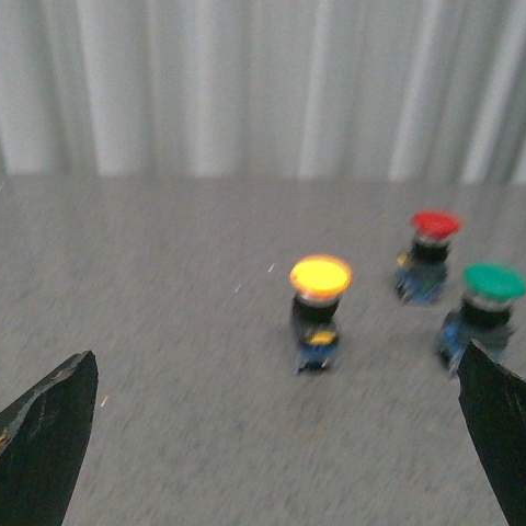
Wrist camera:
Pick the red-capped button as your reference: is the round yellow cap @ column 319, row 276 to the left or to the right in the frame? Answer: Left
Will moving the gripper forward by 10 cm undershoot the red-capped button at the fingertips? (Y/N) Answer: Y
